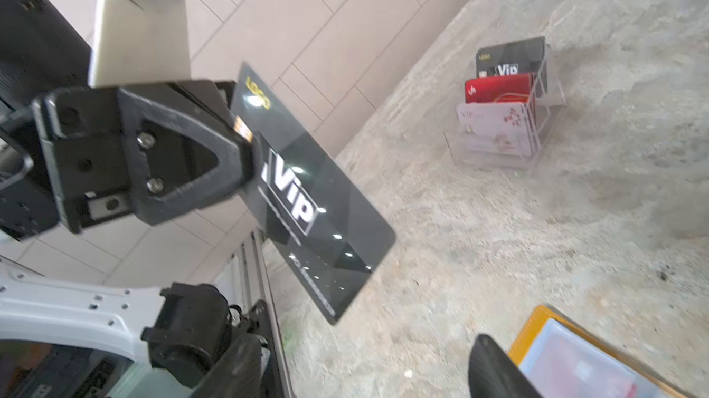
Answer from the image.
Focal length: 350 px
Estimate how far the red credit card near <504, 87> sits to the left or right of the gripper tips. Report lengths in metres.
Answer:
My estimate is 0.166 metres to the right.
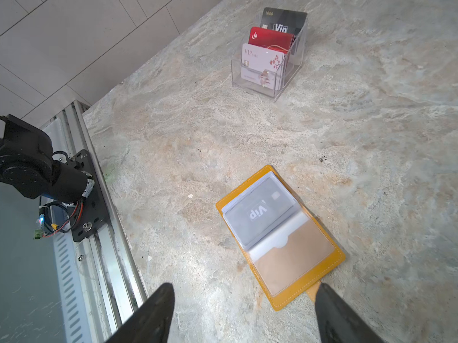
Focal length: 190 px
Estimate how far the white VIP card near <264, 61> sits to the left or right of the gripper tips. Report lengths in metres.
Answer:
My estimate is 0.047 metres to the right.
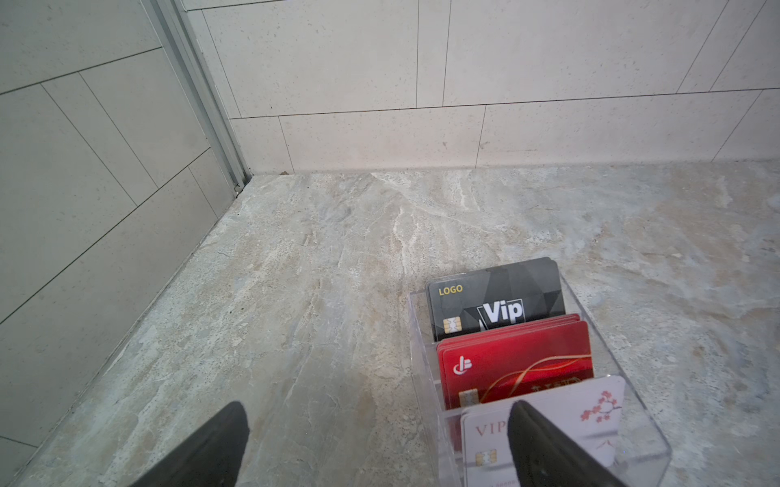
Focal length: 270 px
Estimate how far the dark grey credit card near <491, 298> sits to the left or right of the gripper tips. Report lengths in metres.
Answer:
My estimate is 0.076 metres to the right.
